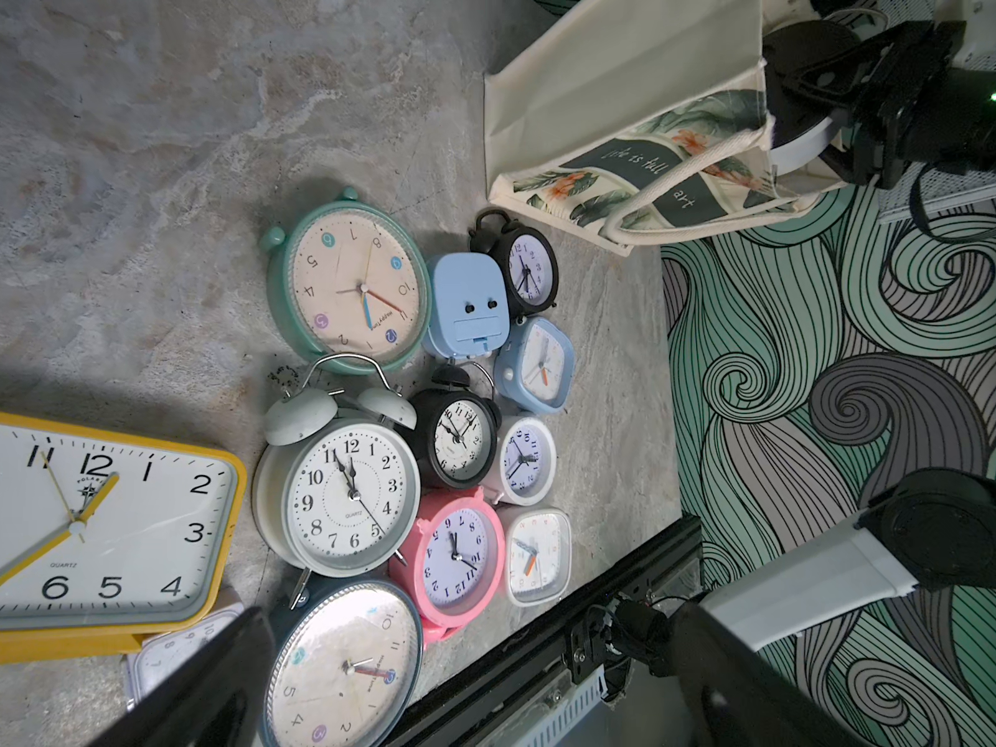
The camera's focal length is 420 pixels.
How far ahead of your fingertips is the canvas bag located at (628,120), counting only the way the gripper faces?
a) 22.4 centimeters
b) 33.3 centimeters
=> b
What horizontal-and-vertical displacement aligns the gripper with the canvas bag?
a) right by 12.7 centimeters, down by 11.2 centimeters
b) right by 12.7 centimeters, up by 11.2 centimeters
c) left by 12.7 centimeters, down by 11.2 centimeters
d) left by 12.7 centimeters, up by 11.2 centimeters
=> b
Lateral shift needed to align the end effector with the white alarm clock located at (338,473)?
a) left by 9.6 centimeters
b) right by 9.6 centimeters
=> a
Euclidean distance, fingertips → the yellow clock located at (60,533)?
a) 37.2 centimeters
b) 24.7 centimeters
c) 56.1 centimeters
d) 16.4 centimeters
=> b
How far does the arm still need to advance before the fingertips are even with the white alarm clock located at (338,473)?
a) 10.5 centimeters
b) 29.4 centimeters
c) 17.6 centimeters
d) 49.1 centimeters
=> c
